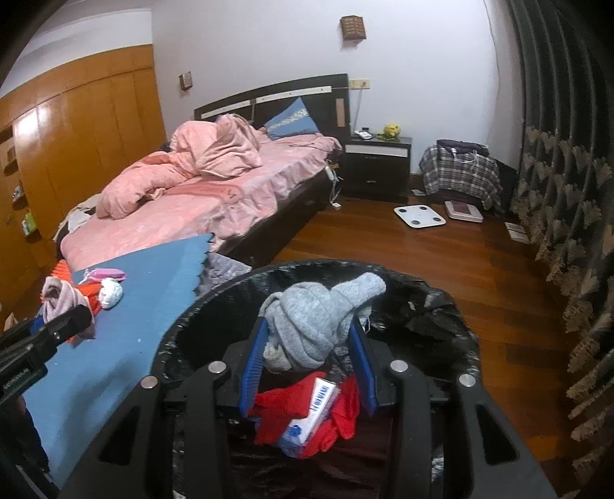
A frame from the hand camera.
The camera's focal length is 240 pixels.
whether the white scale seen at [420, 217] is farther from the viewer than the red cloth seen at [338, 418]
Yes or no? Yes
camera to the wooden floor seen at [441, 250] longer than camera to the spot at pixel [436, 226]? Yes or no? No
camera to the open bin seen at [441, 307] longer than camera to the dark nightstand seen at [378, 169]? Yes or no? No
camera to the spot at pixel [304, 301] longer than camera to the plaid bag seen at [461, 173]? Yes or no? No
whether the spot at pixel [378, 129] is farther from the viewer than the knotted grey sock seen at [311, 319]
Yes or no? Yes
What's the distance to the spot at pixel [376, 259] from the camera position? 1181mm from the camera.
